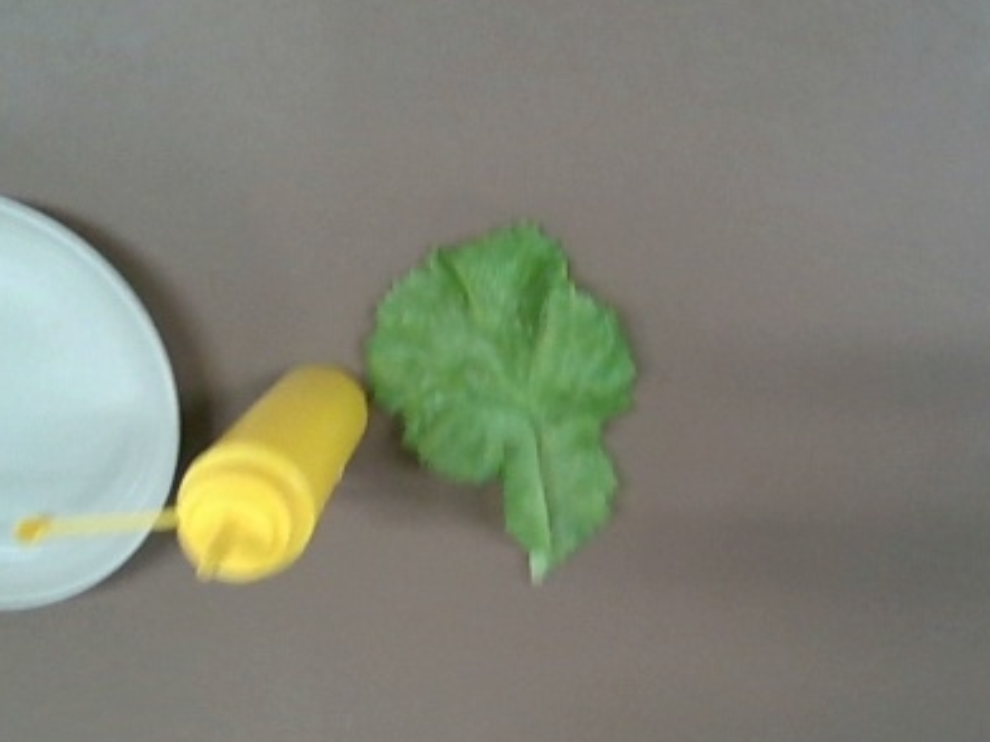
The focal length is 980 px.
which one is more distant the green lettuce leaf or the yellow squeeze bottle
Answer in a sentence.

The farther one is the green lettuce leaf.

Estimate the green lettuce leaf's real width, not how big it looks in the image. Measure in mm. Tell me briefly.

143 mm or so.

